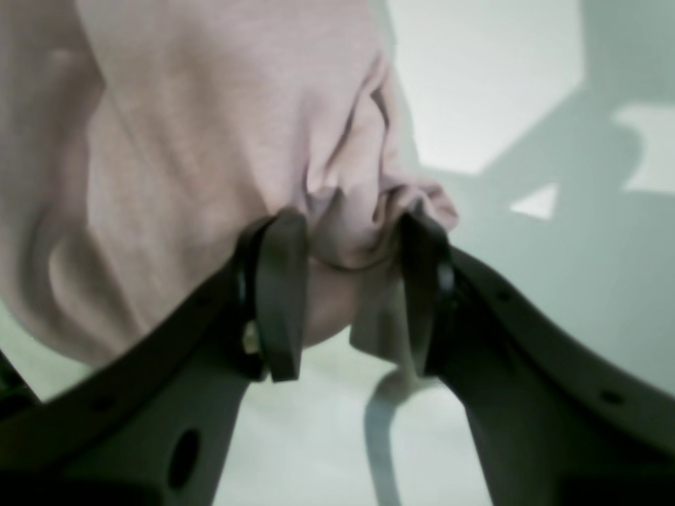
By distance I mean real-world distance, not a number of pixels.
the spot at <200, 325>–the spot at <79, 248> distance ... 108 millimeters.
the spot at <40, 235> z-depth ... 156 millimeters.
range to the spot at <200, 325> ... 74 millimeters.
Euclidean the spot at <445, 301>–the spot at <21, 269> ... 168 millimeters.
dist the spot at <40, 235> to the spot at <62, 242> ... 11 millimeters.
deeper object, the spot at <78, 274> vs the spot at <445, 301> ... The spot at <78, 274>.
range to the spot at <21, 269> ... 157 millimeters.
